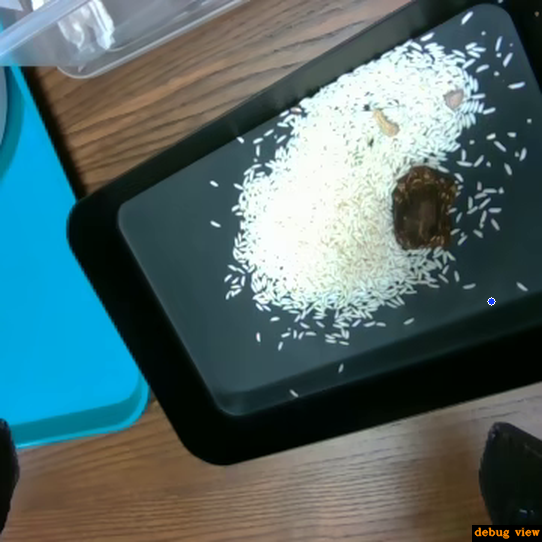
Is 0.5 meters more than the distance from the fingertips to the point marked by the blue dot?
yes
